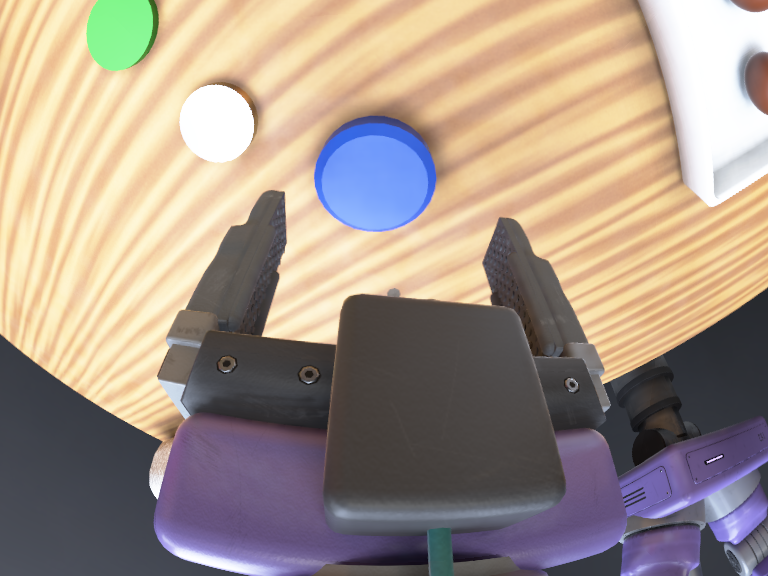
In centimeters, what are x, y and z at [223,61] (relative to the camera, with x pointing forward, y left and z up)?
(14.4, 8.4, 11.9)

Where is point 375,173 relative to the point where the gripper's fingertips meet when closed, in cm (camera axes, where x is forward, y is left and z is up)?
(1.7, 0.7, 3.2)

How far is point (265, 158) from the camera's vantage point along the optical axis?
0.608ft

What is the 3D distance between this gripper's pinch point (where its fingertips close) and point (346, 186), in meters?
0.041

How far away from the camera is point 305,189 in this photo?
0.200 meters

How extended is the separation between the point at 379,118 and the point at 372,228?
6.2 cm

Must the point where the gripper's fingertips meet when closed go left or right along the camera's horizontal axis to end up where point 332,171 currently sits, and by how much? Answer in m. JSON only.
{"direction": "left", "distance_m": 0.030}

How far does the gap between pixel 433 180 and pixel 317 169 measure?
0.202 feet

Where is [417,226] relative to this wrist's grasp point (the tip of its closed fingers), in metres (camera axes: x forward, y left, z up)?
(0.063, -0.018, 0.012)

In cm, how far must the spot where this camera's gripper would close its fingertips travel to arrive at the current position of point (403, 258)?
8.2

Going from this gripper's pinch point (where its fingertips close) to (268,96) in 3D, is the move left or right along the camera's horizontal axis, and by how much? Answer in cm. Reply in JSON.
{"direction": "left", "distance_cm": 6.5}

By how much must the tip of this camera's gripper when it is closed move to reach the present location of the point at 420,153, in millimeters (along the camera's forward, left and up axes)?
(11, -15, 40)

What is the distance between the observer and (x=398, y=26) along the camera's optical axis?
0.137 m

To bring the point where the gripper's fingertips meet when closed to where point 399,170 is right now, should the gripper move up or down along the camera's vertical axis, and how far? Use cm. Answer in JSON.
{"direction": "up", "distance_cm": 3.3}

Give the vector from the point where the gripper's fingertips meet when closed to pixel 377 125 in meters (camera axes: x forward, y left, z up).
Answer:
(0.003, 0.006, 0.053)

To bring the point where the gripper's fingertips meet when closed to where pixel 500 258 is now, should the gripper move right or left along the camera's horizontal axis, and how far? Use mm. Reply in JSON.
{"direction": "right", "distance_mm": 47}

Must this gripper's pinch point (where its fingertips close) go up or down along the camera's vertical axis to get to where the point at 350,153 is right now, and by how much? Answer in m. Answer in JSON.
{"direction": "up", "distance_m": 0.040}

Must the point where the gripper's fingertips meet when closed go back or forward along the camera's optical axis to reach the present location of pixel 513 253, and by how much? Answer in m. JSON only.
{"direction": "back", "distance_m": 0.025}

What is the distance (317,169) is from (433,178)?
0.202ft

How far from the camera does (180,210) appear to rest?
20.6cm
